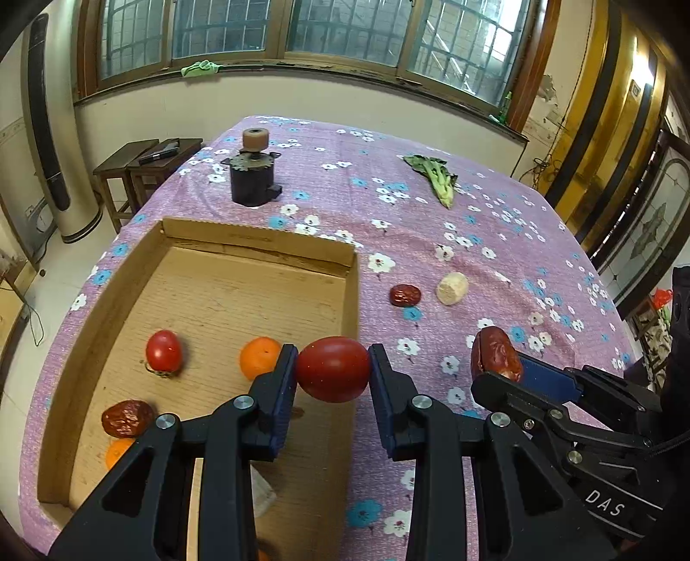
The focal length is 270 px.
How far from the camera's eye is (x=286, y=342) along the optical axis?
20.5cm

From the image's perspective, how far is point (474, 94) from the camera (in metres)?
1.079

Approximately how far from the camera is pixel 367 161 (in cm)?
46.6

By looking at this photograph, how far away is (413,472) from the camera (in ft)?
0.492

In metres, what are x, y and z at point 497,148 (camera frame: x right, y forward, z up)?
(0.899, 1.105, 0.734)

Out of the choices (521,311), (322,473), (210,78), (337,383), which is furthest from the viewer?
(210,78)

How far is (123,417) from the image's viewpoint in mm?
116

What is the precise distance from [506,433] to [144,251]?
0.288m

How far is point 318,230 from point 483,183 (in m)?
0.485

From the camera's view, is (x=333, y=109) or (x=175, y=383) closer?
(x=175, y=383)

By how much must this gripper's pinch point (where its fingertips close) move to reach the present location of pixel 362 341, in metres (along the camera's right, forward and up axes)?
(0.026, 0.090, -0.014)

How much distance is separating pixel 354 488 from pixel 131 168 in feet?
4.574

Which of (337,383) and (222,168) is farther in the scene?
(222,168)

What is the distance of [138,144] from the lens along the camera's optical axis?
3.445ft

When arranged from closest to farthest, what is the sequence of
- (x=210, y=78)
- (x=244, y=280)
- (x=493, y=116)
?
(x=244, y=280) < (x=210, y=78) < (x=493, y=116)

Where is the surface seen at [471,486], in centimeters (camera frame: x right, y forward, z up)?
(10.9, 14.2, -15.9)

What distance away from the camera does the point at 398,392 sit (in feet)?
0.280

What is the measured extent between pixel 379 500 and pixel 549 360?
25.1 cm

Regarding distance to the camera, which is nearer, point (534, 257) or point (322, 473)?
point (322, 473)

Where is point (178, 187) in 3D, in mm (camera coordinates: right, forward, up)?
(-214, 308, 133)

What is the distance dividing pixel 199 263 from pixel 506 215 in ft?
1.775

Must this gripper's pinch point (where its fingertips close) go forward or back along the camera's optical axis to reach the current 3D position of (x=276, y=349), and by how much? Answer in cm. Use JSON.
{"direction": "forward", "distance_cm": 4.5}

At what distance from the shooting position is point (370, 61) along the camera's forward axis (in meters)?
0.963

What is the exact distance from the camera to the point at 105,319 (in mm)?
161

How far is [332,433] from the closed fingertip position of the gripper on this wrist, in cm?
7.7

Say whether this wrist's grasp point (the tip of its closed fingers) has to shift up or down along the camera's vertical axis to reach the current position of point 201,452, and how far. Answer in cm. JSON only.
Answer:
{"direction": "down", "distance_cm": 1.8}

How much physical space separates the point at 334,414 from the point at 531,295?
313mm
